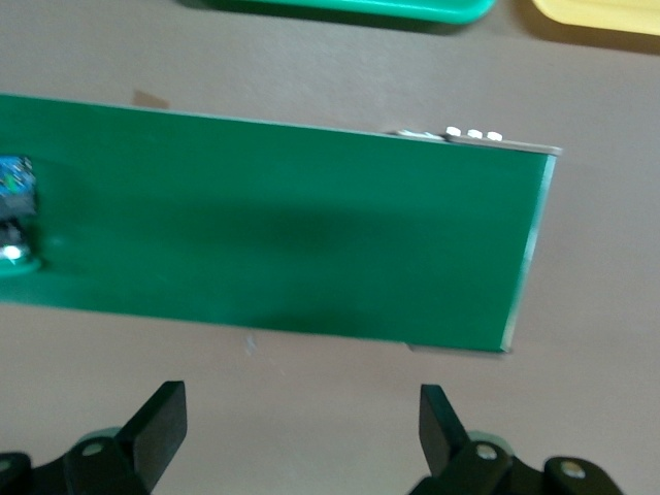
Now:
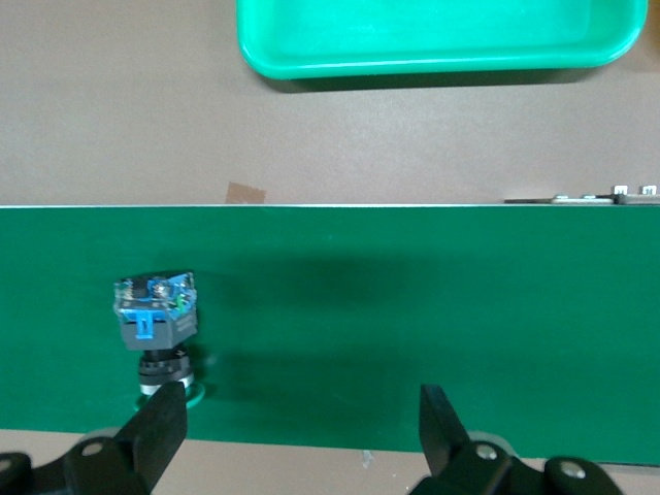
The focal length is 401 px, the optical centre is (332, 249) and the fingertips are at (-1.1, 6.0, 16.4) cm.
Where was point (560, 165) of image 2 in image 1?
[428, 108]
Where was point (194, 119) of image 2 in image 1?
[101, 21]
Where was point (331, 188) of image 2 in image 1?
[230, 106]
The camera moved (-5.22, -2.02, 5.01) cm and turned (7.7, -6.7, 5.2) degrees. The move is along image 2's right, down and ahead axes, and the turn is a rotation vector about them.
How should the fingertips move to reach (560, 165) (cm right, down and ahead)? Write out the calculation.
Match in image 1: (428, 108)
Lens distortion: small
With the camera's turn undone = (428, 108) rotated by (-7.7, 6.7, -5.2) degrees = (463, 152)
Disparity in x = 463 - 560 = -97 px
Pixels from centre = 463 - 332 = 131 px
Depth = (focal length * move right - pixels from centre * move ahead) / disparity = (401 * (-5.22) - 131 * 5.01) / (-97) = (-2093.22 - 656.31) / (-97) = -2749.53 / (-97) = 28.3 cm
Right of the camera: about 16.2 cm
Down from the camera: about -6.0 cm
From the fingertips = (right, down, depth) - fingertips = (16.2, -6.0, 28.3) - (-1.1, 6.0, 16.4) = (17.3, -12.0, 11.9) cm
Would closing now pinch that exact spot? no
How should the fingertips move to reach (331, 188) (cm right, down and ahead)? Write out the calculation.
Match in image 1: (230, 106)
Lens distortion: small
With the camera's turn undone = (230, 106) rotated by (-7.7, 6.7, -5.2) degrees = (272, 174)
Disparity in x = 272 - 331 = -59 px
Pixels from centre = 272 - 332 = -60 px
Depth = (focal length * move right - pixels from centre * move ahead) / disparity = (401 * (-5.22) - (-60) * 5.01) / (-59) = (-2093.22 - (-300.6)) / (-59) = -1792.62 / (-59) = 30.4 cm
Right of the camera = (x - centre x) * depth / focal length = (331 - 332) * 30.4 / 401 = -0.1 cm
Down from the camera = (y - centre y) * depth / focal length = (188 - 249) * 30.4 / 401 = -4.6 cm
From the fingertips = (right, down, depth) - fingertips = (-0.1, -4.6, 30.4) - (-1.1, 6.0, 16.4) = (1.0, -10.6, 14.0) cm
Would closing now pinch that exact spot? no
